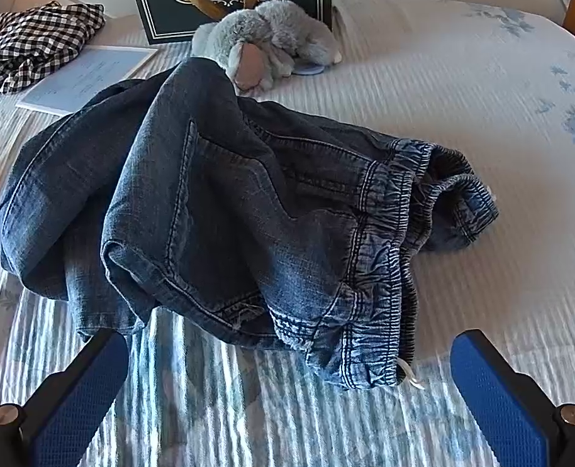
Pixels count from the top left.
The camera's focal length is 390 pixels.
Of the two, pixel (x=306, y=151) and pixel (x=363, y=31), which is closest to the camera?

pixel (x=306, y=151)

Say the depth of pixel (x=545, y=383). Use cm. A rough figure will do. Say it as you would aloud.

twenty-four centimetres

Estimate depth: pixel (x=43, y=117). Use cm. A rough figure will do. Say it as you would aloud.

forty-five centimetres

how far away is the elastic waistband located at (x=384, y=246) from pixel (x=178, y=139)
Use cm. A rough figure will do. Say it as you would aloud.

fifteen centimetres

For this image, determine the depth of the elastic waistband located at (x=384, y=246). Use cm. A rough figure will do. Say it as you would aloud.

twenty-four centimetres

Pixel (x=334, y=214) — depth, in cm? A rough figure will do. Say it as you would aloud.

twenty-seven centimetres

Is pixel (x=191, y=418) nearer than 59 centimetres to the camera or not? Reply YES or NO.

YES

